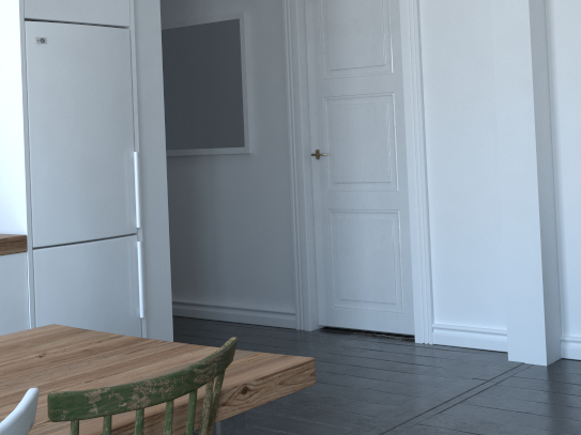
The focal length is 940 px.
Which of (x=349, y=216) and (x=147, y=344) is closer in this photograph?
(x=147, y=344)

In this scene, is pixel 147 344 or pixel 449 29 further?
pixel 449 29

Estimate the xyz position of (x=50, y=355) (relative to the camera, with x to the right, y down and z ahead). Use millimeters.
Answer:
(-610, 347, 2548)

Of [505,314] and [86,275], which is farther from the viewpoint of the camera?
[505,314]

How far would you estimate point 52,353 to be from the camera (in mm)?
2570

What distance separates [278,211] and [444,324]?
1.40 meters

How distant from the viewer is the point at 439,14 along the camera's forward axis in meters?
5.32

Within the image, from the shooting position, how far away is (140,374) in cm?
227

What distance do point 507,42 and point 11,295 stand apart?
107 inches

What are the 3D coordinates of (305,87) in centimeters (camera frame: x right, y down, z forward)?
(10, -84, 606)

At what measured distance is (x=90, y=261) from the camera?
4.42 m

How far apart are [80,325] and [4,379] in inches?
82.6

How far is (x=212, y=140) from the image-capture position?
659 centimetres

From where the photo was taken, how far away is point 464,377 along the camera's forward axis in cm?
478

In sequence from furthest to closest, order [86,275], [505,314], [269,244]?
[269,244] > [505,314] > [86,275]

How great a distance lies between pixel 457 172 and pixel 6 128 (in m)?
2.46

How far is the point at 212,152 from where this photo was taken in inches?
259

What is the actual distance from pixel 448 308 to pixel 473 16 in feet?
5.54

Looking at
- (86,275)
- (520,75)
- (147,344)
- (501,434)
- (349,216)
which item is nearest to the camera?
(147,344)

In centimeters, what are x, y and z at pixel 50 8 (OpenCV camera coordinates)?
(-106, -94, 423)

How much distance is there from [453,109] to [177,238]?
97.8 inches

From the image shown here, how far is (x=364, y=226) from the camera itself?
589 cm

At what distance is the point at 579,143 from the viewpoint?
4.85 meters
